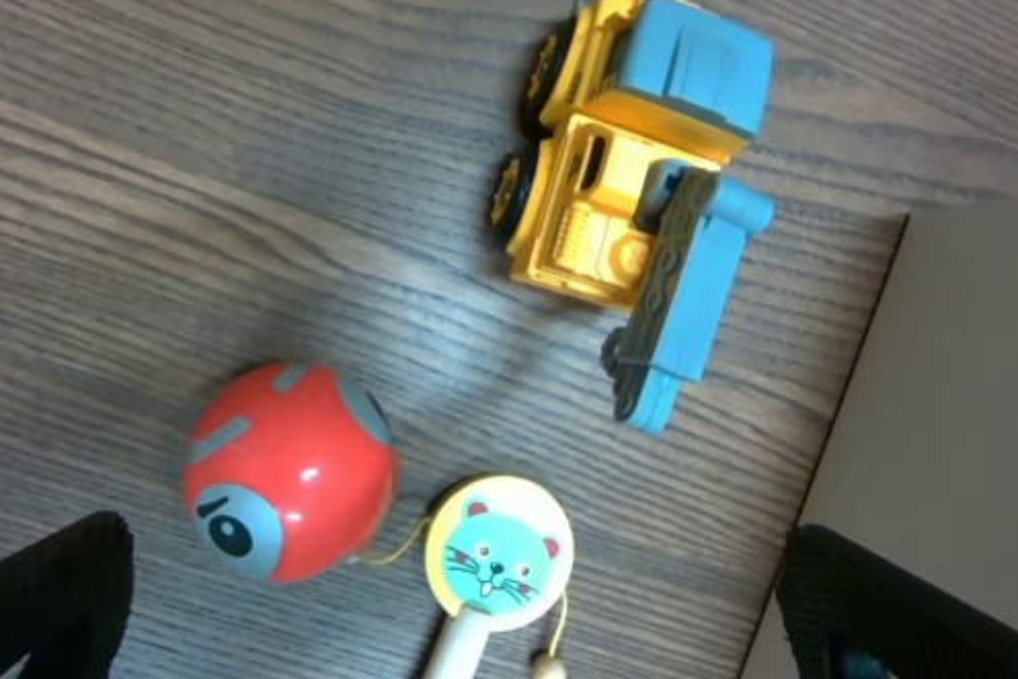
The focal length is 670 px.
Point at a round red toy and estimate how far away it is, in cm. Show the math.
Pixel: (290, 454)
Opposite edges: (288, 364), (288, 581)
Size in pixels = 581 - 364 = 217 px
Real size: about 5.6 cm
Distance = focal length * real size / size in pixels = 670 * 5.6 / 217 = 17.3 cm
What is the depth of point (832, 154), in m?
0.249
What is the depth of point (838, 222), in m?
0.249
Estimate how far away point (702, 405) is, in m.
0.239
